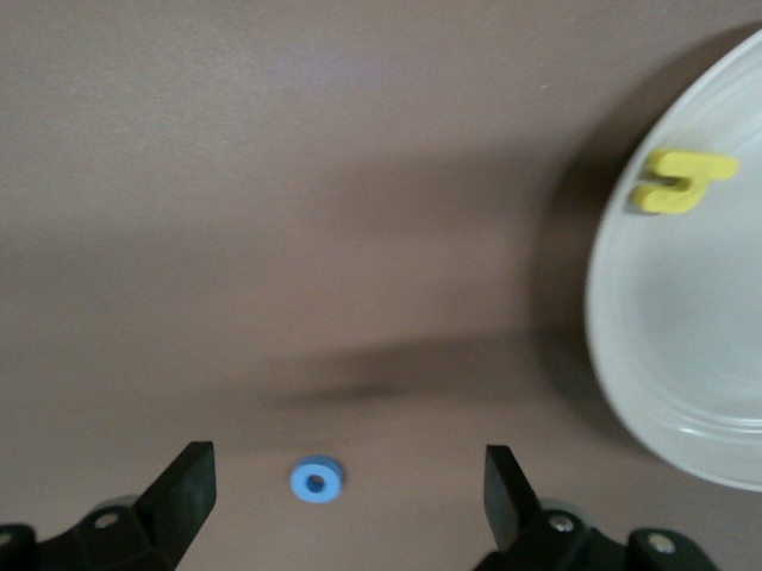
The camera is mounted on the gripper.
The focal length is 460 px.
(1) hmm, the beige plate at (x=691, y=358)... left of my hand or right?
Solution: right
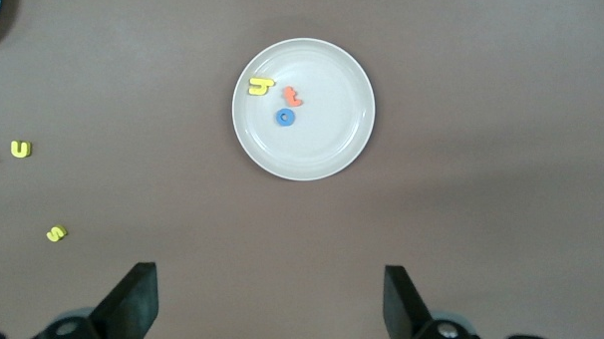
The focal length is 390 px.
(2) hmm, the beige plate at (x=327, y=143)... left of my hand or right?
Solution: right
